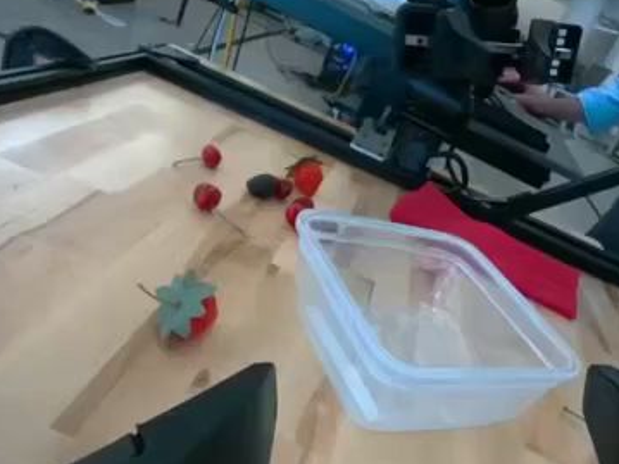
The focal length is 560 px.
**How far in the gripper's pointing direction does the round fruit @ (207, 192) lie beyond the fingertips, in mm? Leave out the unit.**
375

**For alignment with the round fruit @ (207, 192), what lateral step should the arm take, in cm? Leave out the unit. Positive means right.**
-16.0

